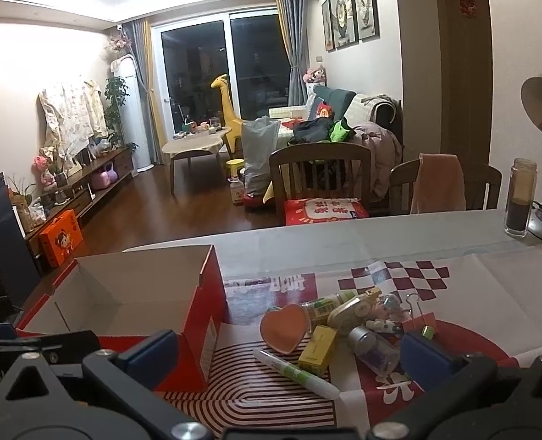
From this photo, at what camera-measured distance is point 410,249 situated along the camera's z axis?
66.3cm

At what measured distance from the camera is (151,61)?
4460mm

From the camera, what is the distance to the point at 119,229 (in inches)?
115.87

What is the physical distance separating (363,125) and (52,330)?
6.916ft

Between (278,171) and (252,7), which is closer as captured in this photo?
(278,171)

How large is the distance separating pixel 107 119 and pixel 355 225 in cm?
431.0

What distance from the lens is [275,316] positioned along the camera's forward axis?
1.545ft

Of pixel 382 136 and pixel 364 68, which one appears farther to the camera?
pixel 364 68

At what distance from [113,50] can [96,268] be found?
486.8 centimetres

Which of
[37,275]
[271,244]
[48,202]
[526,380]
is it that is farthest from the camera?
[48,202]

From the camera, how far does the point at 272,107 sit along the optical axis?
16.399 ft

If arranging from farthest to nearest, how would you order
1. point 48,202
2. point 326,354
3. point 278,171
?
1. point 48,202
2. point 278,171
3. point 326,354

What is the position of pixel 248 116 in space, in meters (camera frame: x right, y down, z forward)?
(-0.347, -1.575, 5.043)

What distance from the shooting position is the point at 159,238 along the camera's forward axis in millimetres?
2672

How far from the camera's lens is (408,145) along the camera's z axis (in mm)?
2208

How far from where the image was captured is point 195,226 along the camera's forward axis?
2793 mm

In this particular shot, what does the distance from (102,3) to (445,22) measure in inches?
153.19

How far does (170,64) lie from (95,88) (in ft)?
4.17

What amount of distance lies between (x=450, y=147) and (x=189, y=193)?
100.42 inches

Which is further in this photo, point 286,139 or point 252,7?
point 252,7

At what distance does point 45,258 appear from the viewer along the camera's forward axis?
234.9 centimetres

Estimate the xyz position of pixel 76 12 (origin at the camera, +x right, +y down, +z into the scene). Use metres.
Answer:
(-2.263, -2.458, 2.945)

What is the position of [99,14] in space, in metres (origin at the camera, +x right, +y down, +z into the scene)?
(-2.246, -2.721, 3.457)
